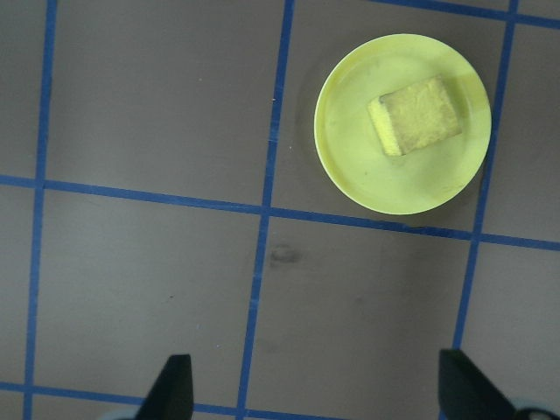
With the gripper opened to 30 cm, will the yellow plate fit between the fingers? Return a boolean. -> true
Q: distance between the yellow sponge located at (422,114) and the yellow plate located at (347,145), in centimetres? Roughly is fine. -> 9
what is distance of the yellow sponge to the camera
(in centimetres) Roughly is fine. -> 43
